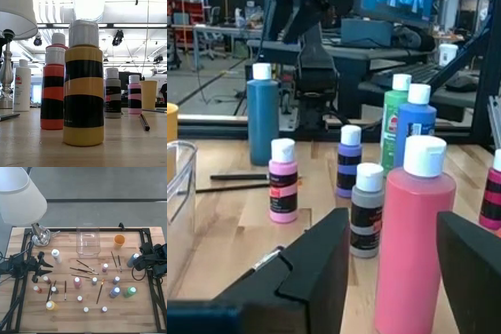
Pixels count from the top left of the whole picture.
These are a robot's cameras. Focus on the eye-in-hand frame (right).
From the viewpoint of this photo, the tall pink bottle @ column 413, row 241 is 264 millimetres away.
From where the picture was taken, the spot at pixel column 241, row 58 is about 4548 millimetres away.
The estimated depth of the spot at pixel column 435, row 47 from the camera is 1274 millimetres.
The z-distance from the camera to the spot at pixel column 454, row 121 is 912 millimetres.
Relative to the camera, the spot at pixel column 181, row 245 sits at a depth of 363 millimetres.
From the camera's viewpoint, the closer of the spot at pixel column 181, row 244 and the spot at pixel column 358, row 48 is the spot at pixel column 181, row 244.
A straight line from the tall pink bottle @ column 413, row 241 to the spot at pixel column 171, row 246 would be 211 millimetres long.
